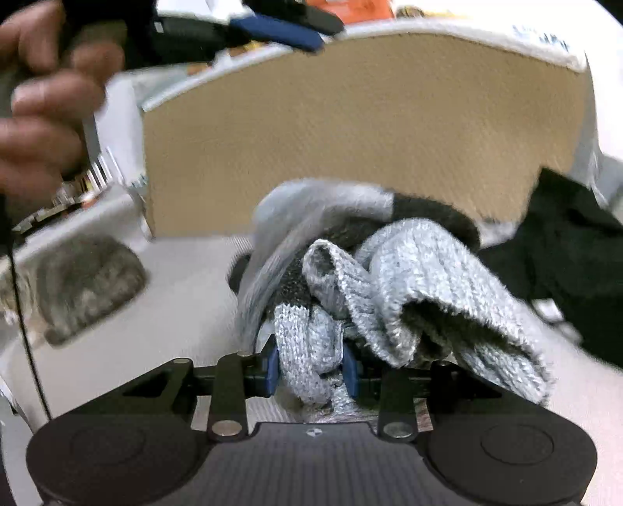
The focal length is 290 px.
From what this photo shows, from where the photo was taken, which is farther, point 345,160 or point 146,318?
point 345,160

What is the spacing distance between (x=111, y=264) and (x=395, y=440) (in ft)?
1.798

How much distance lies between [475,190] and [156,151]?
80.4 centimetres

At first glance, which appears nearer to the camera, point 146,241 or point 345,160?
point 345,160

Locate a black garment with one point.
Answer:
(564, 249)

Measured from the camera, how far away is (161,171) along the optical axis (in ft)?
2.316

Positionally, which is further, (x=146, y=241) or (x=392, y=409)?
(x=146, y=241)

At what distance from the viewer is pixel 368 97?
46.1cm

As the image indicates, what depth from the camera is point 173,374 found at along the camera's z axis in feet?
0.275

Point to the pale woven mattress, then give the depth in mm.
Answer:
(187, 311), 412 mm

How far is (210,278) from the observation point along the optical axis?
1.605ft

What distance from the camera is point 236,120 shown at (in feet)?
1.885

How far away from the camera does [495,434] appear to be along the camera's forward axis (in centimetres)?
5.0

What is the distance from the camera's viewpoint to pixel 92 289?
0.406 m

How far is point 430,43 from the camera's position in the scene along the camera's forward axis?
36.7 cm

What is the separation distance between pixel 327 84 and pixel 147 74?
0.598 m

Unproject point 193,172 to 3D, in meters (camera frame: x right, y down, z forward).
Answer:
(-0.304, -0.267, 0.666)

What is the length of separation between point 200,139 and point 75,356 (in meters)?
0.560

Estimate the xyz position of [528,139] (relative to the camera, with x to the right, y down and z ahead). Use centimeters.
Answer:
(39.3, -25.0, 37.2)
